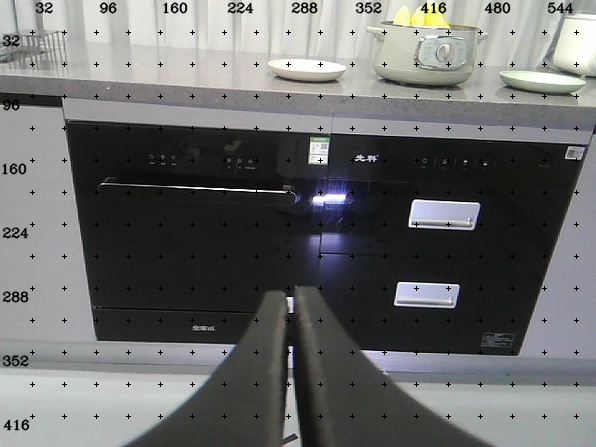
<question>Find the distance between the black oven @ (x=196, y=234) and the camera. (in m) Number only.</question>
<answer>1.12</answer>
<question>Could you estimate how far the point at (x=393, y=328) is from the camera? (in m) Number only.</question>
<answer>1.29</answer>
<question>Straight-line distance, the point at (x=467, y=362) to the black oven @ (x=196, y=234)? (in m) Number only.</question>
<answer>0.87</answer>
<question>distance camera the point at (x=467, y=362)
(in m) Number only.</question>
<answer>1.36</answer>
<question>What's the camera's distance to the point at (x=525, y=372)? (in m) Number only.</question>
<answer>1.41</answer>
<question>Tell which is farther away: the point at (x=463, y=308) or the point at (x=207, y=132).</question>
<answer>point at (x=463, y=308)</answer>
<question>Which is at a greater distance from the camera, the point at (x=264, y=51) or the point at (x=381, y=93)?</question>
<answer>point at (x=264, y=51)</answer>
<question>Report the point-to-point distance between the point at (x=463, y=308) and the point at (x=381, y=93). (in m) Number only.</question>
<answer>0.64</answer>
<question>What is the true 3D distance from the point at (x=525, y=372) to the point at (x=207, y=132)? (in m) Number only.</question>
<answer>1.18</answer>
